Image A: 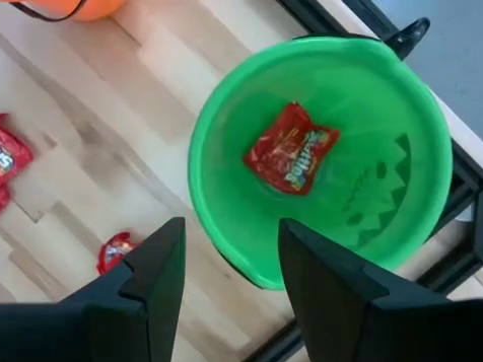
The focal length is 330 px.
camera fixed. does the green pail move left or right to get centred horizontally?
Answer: left
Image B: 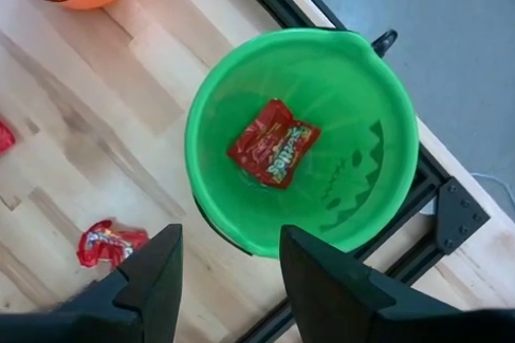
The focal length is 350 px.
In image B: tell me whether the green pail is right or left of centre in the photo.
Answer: right
